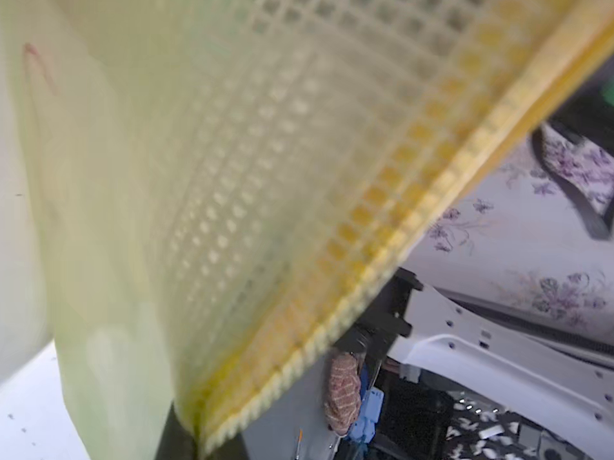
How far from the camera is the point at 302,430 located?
28.34 inches

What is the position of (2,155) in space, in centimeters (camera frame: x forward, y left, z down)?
(20.7, 16.8, -3.7)

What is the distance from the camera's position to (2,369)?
9.23 inches

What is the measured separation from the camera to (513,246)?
778 millimetres

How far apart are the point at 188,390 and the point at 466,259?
77.7 centimetres

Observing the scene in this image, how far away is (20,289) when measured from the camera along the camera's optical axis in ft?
0.773

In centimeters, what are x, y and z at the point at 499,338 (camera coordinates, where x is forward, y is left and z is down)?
(45.7, -16.4, 8.7)

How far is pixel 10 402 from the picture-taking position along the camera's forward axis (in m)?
0.244

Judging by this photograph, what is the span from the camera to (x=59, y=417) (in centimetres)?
28.3

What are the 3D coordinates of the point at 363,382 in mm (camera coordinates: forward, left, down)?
(857, -88, 249)

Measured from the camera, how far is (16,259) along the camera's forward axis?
0.228 meters

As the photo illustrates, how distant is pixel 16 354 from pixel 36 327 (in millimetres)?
17

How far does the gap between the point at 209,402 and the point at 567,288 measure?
2.654 ft

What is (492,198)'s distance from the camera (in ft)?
2.454

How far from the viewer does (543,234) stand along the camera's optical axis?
75.3 cm
